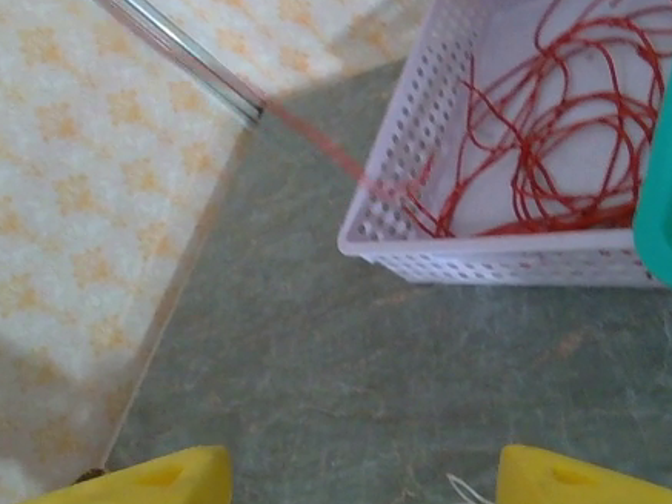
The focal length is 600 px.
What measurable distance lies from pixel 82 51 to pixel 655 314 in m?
0.748

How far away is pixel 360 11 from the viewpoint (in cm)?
69.8

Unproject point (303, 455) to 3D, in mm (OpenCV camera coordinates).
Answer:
(-27, 169, 501)

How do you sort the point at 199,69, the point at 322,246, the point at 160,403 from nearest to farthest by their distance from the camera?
the point at 322,246
the point at 160,403
the point at 199,69

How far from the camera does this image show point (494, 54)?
57.6cm

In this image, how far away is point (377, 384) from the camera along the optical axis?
18.98 inches

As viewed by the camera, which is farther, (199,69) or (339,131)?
(199,69)

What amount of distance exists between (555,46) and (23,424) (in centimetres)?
72.7

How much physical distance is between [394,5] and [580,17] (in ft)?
0.743

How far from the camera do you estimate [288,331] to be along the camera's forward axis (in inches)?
23.53

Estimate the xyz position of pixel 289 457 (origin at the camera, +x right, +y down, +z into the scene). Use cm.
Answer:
(-3.9, 17.4, 51.1)

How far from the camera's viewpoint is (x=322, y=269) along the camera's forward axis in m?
0.608

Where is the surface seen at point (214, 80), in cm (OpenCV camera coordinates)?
(-18.0, -25.5, 89.9)

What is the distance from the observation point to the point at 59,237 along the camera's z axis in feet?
2.537

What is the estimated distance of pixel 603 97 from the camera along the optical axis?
0.454 m

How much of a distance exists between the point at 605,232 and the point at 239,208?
560mm

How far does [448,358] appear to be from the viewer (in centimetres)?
44.6

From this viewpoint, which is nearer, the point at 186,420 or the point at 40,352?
the point at 186,420

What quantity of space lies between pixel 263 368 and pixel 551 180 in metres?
0.323

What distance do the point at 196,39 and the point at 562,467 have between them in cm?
88.1

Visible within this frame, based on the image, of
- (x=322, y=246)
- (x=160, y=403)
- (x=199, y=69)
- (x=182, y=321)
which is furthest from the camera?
(x=199, y=69)

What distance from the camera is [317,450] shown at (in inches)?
19.38

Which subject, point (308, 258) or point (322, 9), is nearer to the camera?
point (308, 258)
